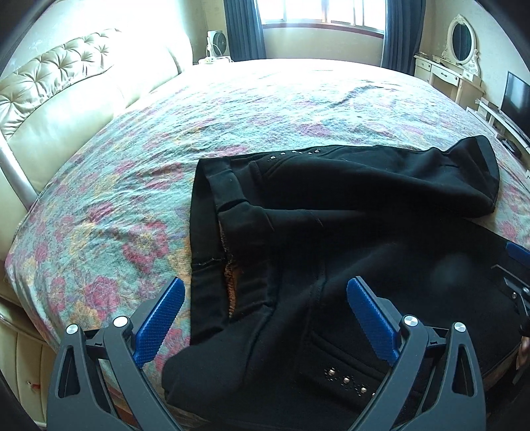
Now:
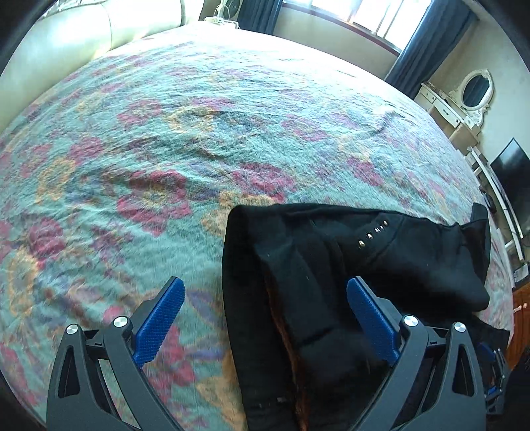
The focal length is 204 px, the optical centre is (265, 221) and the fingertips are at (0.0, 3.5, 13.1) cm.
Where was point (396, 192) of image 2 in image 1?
[346, 136]
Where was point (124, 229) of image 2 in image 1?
[148, 193]
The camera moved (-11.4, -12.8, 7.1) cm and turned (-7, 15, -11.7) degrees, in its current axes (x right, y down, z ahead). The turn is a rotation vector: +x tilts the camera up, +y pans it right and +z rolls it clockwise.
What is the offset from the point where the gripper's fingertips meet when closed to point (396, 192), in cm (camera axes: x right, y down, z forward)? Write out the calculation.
In image 1: (346, 136)
Lens distortion: too large to triangulate
Depth by eye ≈ 27.5 cm
Right of the camera ≈ 21.0 cm
Down from the camera ≈ -4.7 cm
From the fingertips = (right, down, depth) − fingertips = (21.0, -4.7, 27.5) − (0.0, 3.5, 13.1) = (21.0, -8.2, 14.4) cm
Would the fingertips close on that exact spot? no
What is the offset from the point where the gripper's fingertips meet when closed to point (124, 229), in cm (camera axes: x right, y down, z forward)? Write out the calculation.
In image 1: (148, 193)
Lens distortion: too large to triangulate
Depth by eye ≈ 14.8 cm
Right of the camera ≈ -12.4 cm
Down from the camera ≈ 0.7 cm
From the fingertips = (right, down, depth) − fingertips = (-12.4, 0.7, 14.8) − (0.0, 3.5, 13.1) = (-12.4, -2.8, 1.7) cm
Would the fingertips close on that exact spot? no
